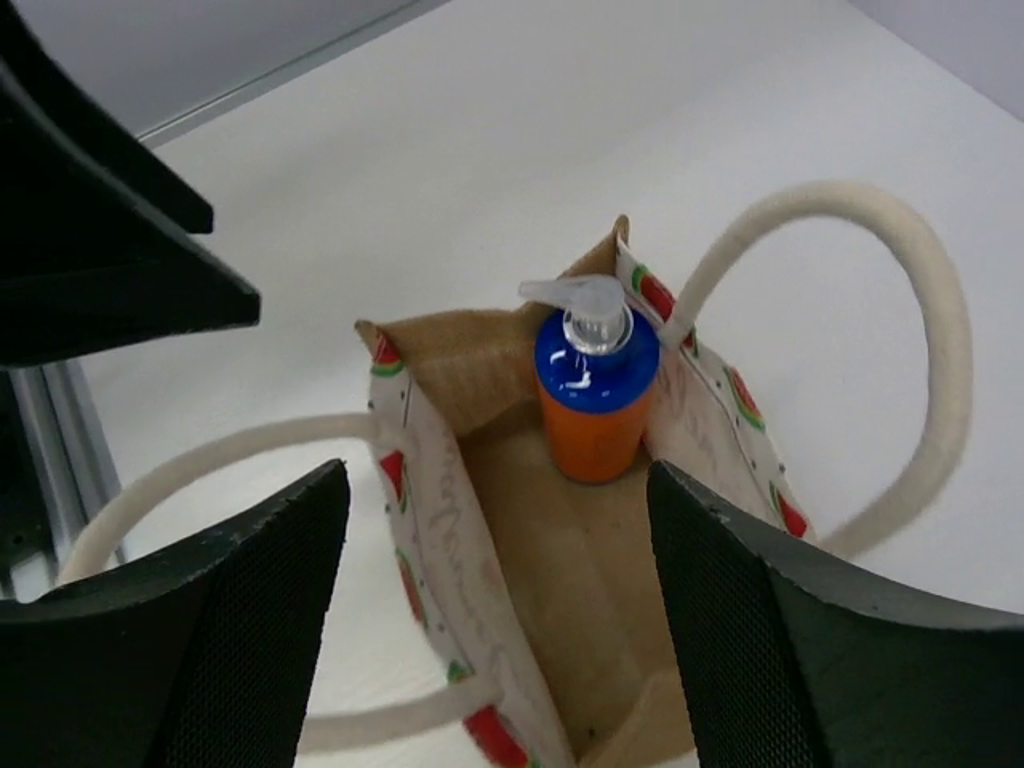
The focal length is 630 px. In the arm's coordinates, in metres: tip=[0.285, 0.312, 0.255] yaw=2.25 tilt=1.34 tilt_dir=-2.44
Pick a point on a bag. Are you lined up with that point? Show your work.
Bag: pixel (528, 564)
Where the gripper would land if lowered vertically: (532, 608)
Error right in the image ≈ -0.001 m
Error up in the image ≈ 0.025 m
Image right, in the arm's axes = (cos(yaw), sin(yaw)) = (cos(2.25), sin(2.25)) = (-0.628, 0.778)
Image up, in the arm's axes = (-sin(yaw), cos(yaw)) = (-0.778, -0.628)
Move = error right × image right + error up × image up = -0.001 × (-0.628, 0.778) + 0.025 × (-0.778, -0.628) = (-0.019, -0.016) m
Target = tip + move = (0.285, 0.312) + (-0.019, -0.016) = (0.266, 0.296) m
Distance to move = √((-0.019)² + (-0.016)²) = 0.025 m
Lined up (within 0.02 m)? 0.025 ≥ 0.02, so no
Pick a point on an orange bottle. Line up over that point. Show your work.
Orange bottle: pixel (596, 352)
Where the gripper would land if lowered vertically: (532, 608)
Error right in the image ≈ 0.033 m
Error up in the image ≈ 0.081 m
Image right, in the arm's axes = (cos(yaw), sin(yaw)) = (cos(2.25), sin(2.25)) = (-0.628, 0.778)
Image up, in the arm's axes = (-sin(yaw), cos(yaw)) = (-0.778, -0.628)
Move = error right × image right + error up × image up = 0.033 × (-0.628, 0.778) + 0.081 × (-0.778, -0.628) = (-0.084, -0.025) m
Target = tip + move = (0.285, 0.312) + (-0.084, -0.025) = (0.201, 0.287) m
Distance to move = √((-0.084)² + (-0.025)²) = 0.088 m
Already lined up (within 0.02 m)? 0.088 ≥ 0.02, so no
